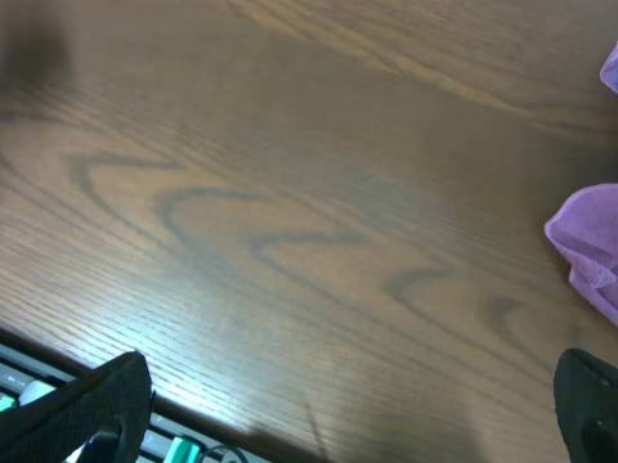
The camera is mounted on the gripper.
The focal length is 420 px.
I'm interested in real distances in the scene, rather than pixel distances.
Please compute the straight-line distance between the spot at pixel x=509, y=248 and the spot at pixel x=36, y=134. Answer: About 48.5 cm apart.
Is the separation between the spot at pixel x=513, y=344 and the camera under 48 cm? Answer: Yes.
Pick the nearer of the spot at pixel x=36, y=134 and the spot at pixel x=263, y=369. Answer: The spot at pixel x=263, y=369 is nearer.
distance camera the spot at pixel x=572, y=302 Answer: Roughly 37.2 cm from the viewpoint.
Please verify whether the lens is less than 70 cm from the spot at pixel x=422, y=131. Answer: Yes.
